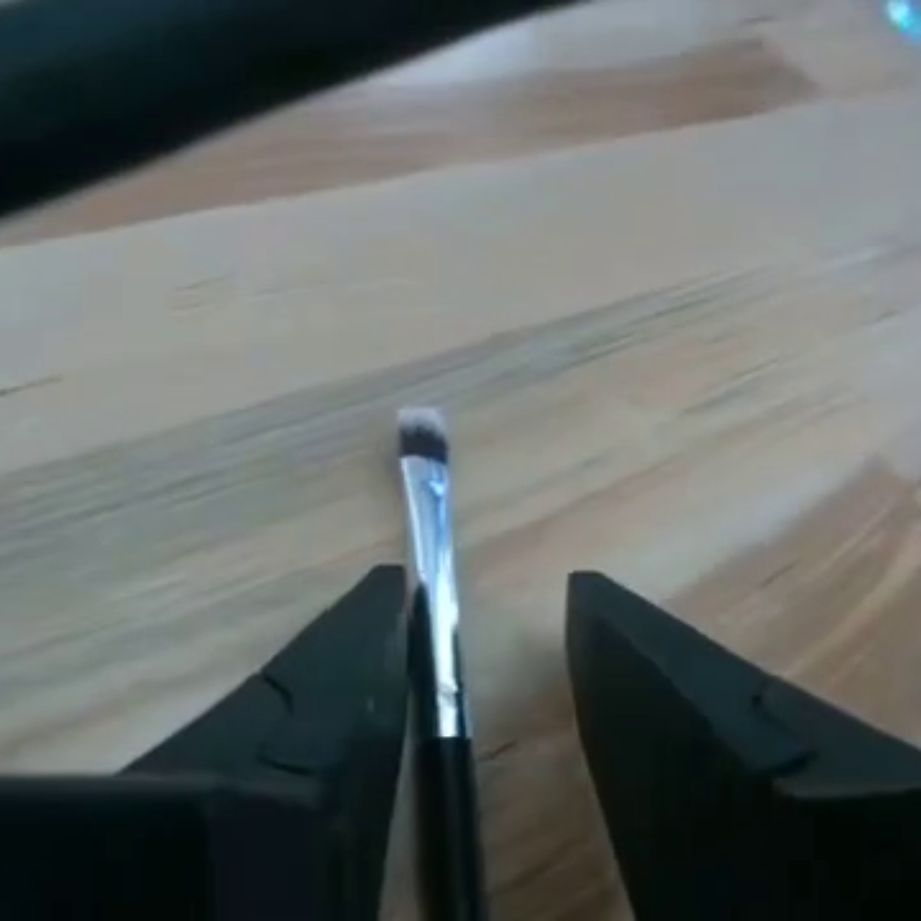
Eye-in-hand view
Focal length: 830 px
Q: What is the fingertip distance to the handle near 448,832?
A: approx. 3 centimetres
